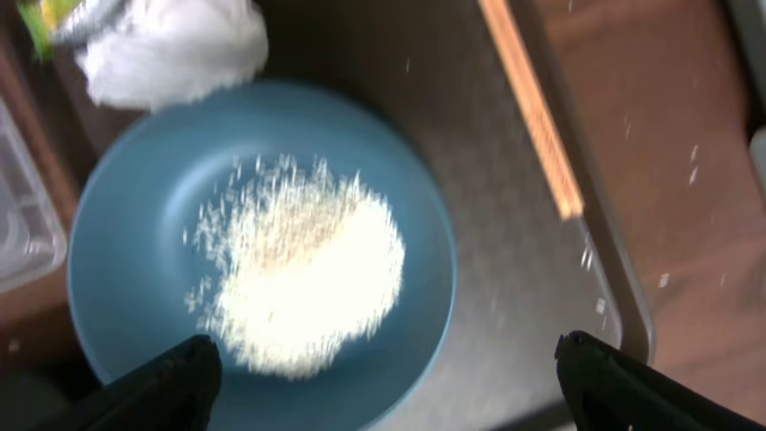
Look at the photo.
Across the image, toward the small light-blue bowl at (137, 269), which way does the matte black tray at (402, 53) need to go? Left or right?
left
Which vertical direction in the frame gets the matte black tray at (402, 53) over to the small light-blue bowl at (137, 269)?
down
